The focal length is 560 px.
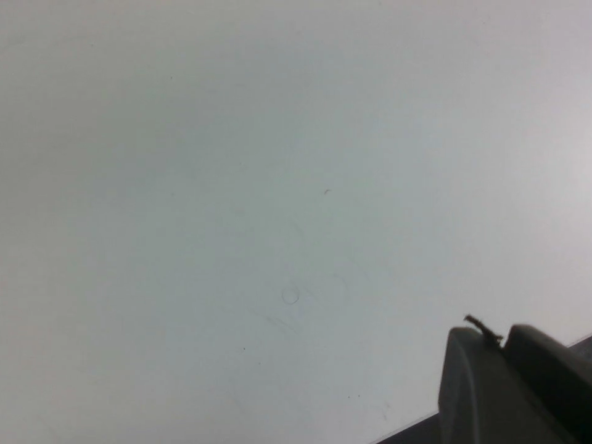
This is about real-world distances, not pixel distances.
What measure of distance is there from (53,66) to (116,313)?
14.5 cm

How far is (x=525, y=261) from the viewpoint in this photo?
35.6cm

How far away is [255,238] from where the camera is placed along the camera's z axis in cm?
32.3

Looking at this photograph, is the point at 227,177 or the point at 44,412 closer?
the point at 44,412

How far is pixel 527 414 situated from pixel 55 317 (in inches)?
10.40

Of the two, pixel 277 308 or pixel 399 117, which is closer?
pixel 277 308

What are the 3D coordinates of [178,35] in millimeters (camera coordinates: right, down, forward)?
(-70, -112, 334)

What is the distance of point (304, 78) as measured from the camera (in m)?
0.346

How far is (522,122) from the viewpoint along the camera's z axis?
0.372m

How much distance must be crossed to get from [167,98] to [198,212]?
0.070 m

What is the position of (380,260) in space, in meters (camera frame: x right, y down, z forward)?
(0.051, 0.023, 0.336)

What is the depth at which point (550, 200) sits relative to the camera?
0.366 meters

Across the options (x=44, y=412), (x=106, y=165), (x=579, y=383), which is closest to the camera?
(x=579, y=383)

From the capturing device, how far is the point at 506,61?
37.7 cm

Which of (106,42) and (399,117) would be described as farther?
(399,117)

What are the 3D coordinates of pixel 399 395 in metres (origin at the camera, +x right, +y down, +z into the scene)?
(0.060, 0.101, 0.325)

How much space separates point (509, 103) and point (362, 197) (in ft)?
0.398

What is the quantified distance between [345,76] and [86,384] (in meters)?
0.235

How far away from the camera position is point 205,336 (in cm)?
30.8

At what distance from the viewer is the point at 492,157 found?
36.3cm

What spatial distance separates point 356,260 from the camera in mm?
333

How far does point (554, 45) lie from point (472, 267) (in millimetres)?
166

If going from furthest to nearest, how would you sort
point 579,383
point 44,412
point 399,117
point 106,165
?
point 399,117 → point 106,165 → point 44,412 → point 579,383
